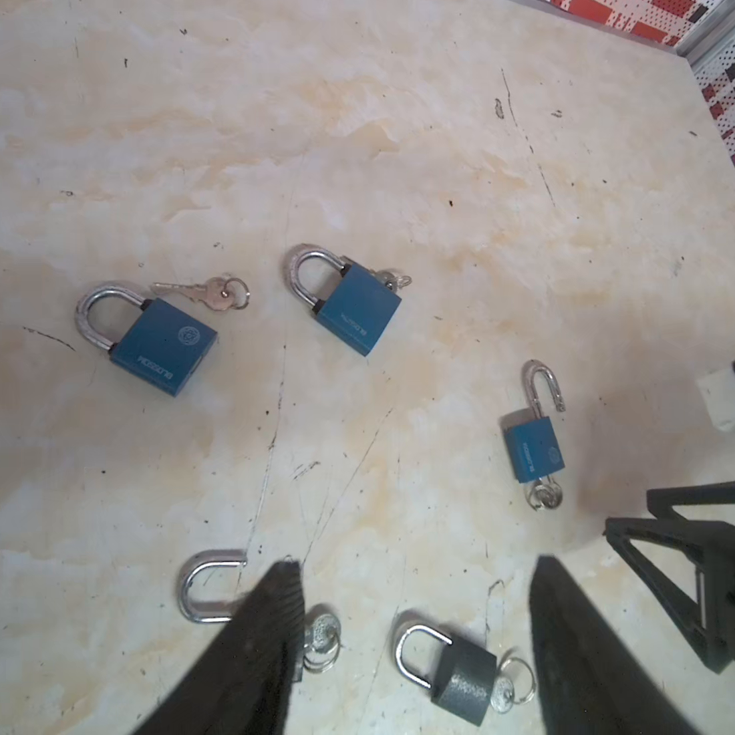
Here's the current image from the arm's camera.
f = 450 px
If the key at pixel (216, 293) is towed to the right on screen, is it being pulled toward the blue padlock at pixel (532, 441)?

yes

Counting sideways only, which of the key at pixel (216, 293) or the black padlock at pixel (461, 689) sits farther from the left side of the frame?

the black padlock

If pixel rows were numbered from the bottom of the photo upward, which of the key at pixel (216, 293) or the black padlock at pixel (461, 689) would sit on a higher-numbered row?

the key

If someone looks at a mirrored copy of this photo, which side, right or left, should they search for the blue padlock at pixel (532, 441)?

left

